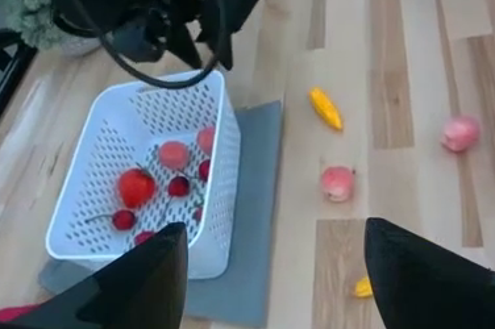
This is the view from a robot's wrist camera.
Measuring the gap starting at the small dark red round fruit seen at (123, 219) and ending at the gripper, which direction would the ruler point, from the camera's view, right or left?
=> right
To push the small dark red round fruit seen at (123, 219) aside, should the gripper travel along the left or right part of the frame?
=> left
